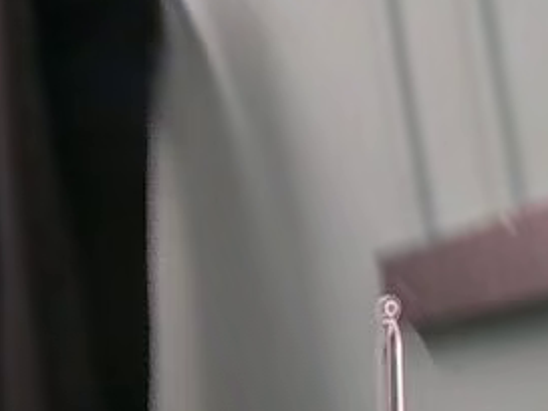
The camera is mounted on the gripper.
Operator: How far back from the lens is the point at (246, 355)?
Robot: approximately 1.21 m
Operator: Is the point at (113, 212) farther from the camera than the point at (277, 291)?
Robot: yes
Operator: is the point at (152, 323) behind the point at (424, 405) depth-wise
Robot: yes
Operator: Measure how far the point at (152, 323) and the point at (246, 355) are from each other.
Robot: approximately 0.18 m
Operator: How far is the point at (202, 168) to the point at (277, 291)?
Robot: approximately 0.29 m
